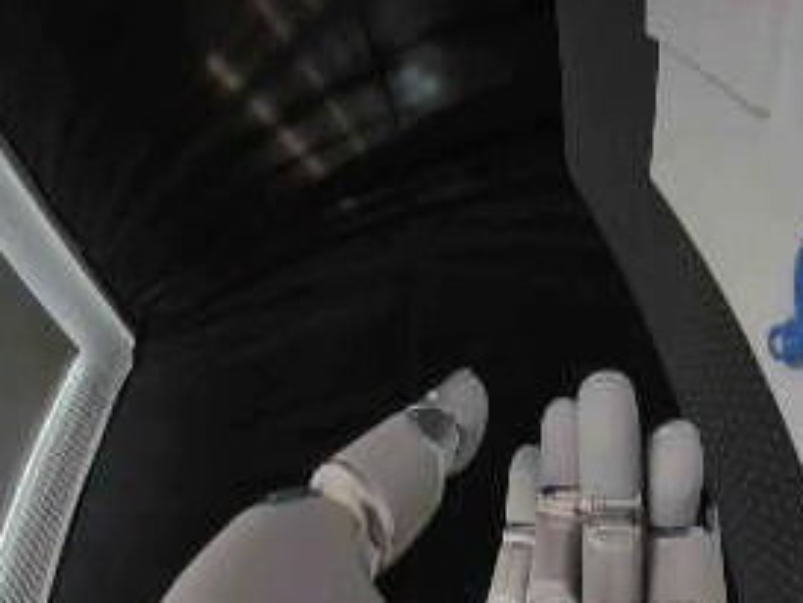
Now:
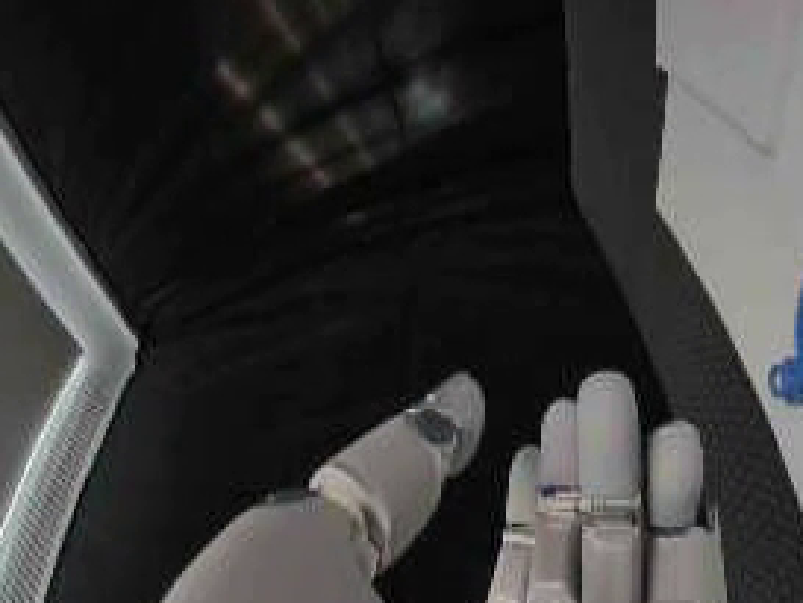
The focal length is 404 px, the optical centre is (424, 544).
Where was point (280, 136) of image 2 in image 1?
[272, 126]
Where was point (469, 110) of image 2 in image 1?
[463, 92]
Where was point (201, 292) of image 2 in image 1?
[196, 287]
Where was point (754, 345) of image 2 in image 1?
[753, 310]
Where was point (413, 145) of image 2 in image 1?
[406, 130]
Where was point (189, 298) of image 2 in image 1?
[185, 293]
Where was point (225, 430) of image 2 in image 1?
[223, 424]
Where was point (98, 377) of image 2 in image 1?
[95, 377]
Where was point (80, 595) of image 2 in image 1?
[83, 595]
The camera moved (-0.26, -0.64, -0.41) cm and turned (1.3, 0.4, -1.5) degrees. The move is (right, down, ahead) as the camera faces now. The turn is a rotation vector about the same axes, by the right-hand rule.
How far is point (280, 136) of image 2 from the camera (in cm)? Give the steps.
Match in image 1: (272, 126)
Lens distortion: too large to triangulate
Depth ≈ 92.1 cm
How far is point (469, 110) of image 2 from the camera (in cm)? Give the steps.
Match in image 1: (463, 92)
Lens distortion: too large to triangulate
Depth ≈ 86.1 cm
